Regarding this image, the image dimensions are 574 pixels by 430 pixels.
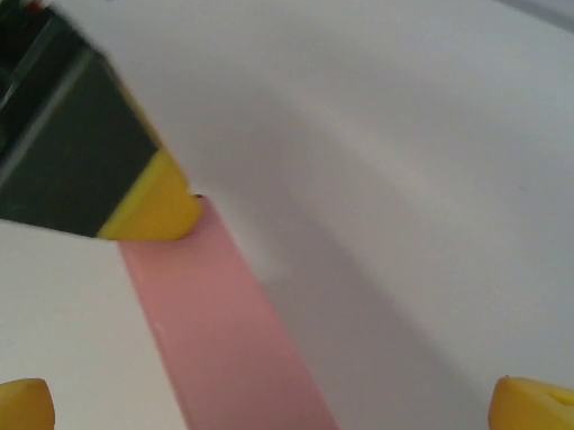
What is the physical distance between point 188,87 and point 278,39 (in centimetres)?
9.8

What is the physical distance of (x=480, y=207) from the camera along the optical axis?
0.290 meters

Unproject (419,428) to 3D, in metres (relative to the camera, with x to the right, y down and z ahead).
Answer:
(0.066, 0.107, 0.217)

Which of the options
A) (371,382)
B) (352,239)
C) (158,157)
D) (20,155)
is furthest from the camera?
(352,239)

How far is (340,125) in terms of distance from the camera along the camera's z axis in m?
0.345

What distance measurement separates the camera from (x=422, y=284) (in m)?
0.262

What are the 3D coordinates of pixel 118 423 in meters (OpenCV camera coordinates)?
(-0.091, 0.113, 0.230)

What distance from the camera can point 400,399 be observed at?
22.6 centimetres

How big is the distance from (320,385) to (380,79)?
25.4 centimetres

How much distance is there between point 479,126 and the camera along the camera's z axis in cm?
33.1

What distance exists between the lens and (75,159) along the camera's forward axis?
127 millimetres

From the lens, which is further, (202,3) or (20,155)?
(202,3)

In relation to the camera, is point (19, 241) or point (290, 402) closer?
point (290, 402)

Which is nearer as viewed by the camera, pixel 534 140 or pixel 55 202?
pixel 55 202

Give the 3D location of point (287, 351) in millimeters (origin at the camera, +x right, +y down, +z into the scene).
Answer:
(0, 49, 155)

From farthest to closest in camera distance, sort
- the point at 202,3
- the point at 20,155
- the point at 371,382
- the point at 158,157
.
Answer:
the point at 202,3 → the point at 371,382 → the point at 158,157 → the point at 20,155

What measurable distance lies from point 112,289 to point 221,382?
158mm

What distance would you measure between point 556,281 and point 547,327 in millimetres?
30

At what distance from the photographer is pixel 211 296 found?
0.550ft

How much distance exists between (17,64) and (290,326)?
0.616ft

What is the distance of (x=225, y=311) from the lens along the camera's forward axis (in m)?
0.164

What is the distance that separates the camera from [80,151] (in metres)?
0.127

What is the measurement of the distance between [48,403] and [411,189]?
0.259m
